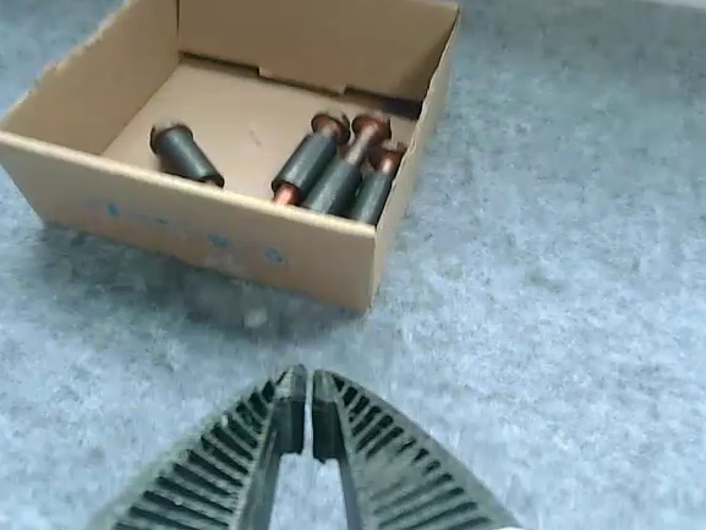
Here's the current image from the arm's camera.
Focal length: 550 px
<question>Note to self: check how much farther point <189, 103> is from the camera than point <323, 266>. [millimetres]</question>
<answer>91</answer>
